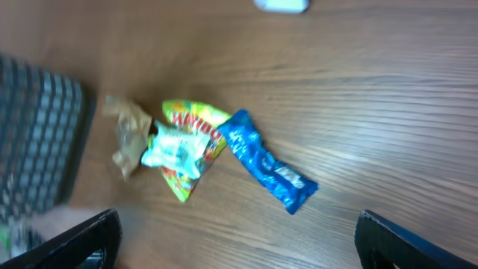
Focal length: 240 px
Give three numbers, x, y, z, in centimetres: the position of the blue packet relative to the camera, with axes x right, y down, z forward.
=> [7.0, 7.2, 35.3]
